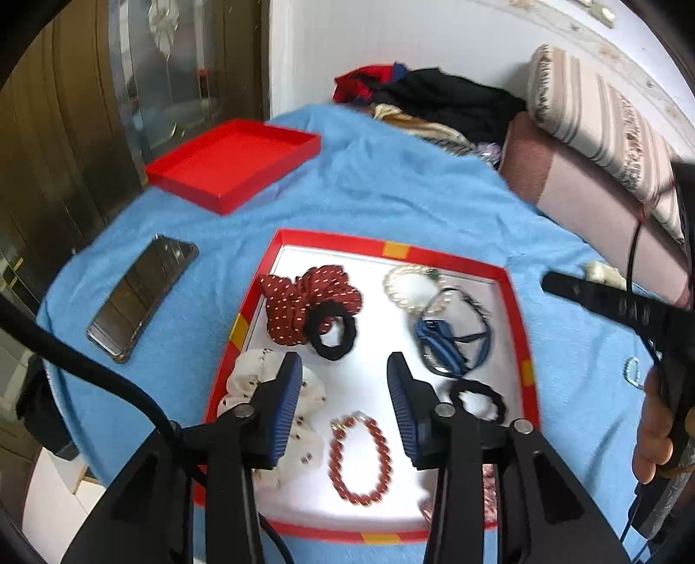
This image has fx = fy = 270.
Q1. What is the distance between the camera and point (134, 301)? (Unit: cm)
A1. 21.4 centimetres

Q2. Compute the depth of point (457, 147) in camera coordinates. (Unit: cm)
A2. 47.4 centimetres

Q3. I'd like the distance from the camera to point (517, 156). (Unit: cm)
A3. 45.1 centimetres

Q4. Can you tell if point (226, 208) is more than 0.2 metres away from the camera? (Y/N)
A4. Y

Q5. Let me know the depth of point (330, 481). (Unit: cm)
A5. 15.2 centimetres

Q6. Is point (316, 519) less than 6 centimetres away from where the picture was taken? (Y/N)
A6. N

